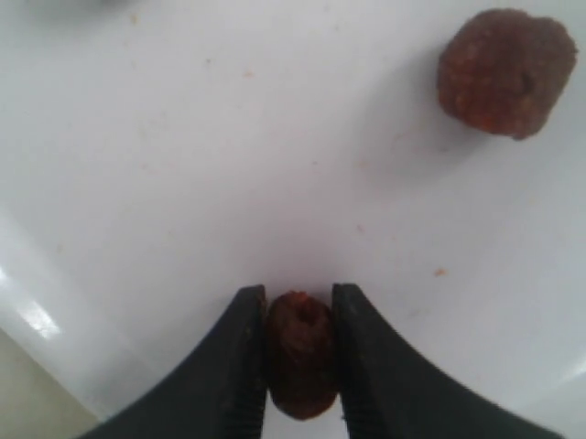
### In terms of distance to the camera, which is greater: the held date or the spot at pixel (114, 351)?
The spot at pixel (114, 351).

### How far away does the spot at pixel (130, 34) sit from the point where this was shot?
4.2 inches.

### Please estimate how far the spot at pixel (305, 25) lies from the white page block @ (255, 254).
No white page block in this image.

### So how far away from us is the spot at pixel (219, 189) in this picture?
4.7 inches.

